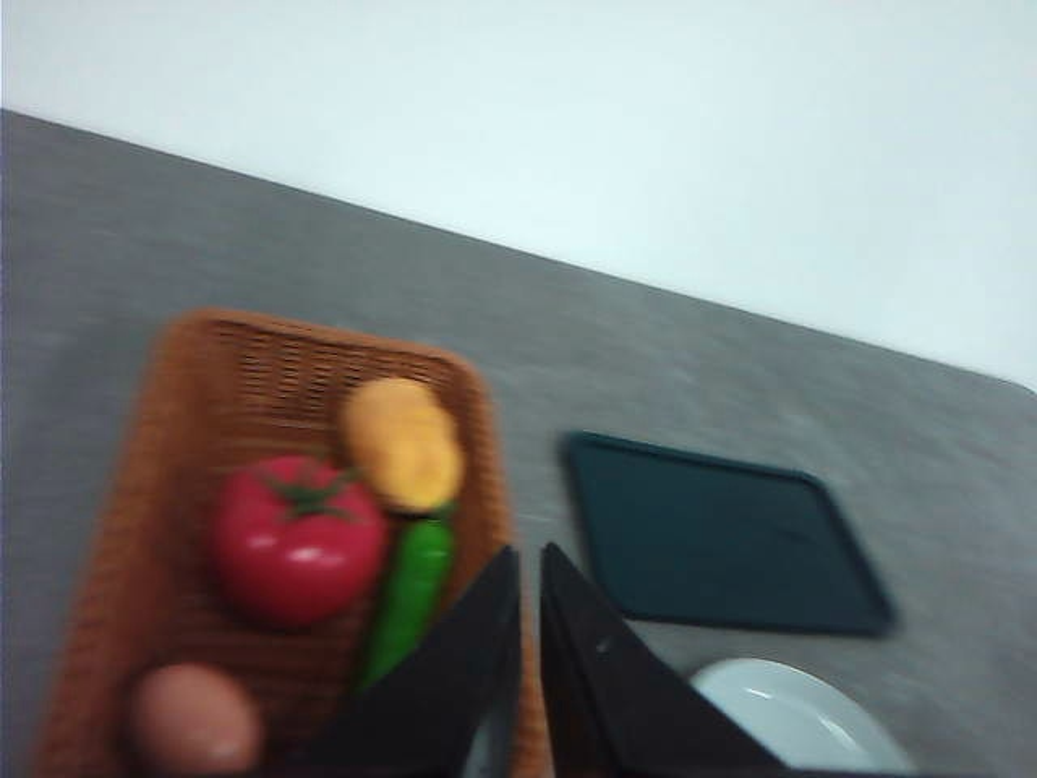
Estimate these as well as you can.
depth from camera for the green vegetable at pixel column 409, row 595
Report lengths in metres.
I'd say 0.384 metres.
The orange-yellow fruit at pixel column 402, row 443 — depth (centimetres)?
42.2 centimetres from the camera.
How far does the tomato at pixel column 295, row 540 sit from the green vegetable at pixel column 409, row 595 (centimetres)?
Approximately 7.3 centimetres.
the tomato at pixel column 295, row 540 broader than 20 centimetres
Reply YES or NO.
NO.
